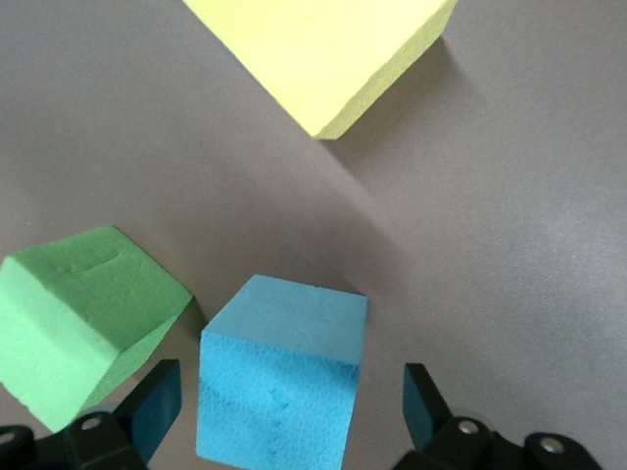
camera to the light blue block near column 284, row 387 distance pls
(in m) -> about 0.136 meters
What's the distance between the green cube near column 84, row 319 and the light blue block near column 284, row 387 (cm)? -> about 8.5 centimeters
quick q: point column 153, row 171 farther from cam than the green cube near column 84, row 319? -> yes
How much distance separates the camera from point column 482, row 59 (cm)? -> about 15.4 centimeters
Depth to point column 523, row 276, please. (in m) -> about 0.172 meters
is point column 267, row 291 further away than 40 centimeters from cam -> no
